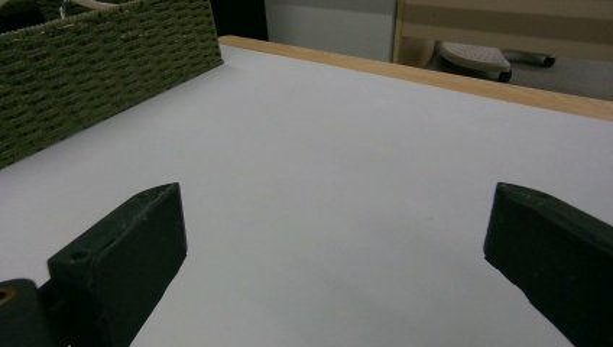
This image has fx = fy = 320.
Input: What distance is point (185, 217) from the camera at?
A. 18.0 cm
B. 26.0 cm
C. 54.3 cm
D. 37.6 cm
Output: B
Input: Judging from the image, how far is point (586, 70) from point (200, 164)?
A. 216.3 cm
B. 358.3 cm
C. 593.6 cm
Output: A
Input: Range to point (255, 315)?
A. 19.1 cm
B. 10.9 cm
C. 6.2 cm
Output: A
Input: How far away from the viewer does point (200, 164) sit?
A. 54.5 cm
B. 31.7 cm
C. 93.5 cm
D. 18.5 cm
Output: B
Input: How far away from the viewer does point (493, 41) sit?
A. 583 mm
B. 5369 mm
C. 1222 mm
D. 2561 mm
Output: C
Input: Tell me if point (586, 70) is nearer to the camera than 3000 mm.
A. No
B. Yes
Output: B
